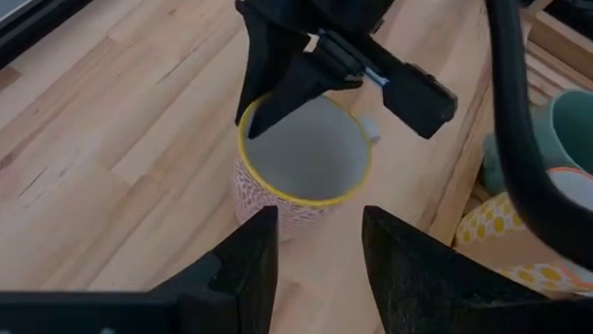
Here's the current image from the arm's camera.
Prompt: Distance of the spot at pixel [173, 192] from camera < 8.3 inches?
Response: No.

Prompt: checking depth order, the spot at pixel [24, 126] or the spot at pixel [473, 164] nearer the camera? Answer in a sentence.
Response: When the spot at pixel [24, 126] and the spot at pixel [473, 164] are compared by distance to the camera, the closer is the spot at pixel [24, 126].

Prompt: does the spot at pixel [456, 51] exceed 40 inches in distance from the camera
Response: No.

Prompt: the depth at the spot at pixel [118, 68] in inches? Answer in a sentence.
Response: The range from the camera to the spot at pixel [118, 68] is 13.2 inches.

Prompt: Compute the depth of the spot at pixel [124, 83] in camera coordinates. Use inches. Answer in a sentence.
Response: From the viewpoint of this photo, the spot at pixel [124, 83] is 13.1 inches away.

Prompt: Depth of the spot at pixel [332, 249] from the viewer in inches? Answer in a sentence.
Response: The camera is separated from the spot at pixel [332, 249] by 12.6 inches.

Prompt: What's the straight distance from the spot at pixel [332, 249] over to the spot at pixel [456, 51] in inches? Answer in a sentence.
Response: The spot at pixel [332, 249] and the spot at pixel [456, 51] sit about 11.8 inches from each other.

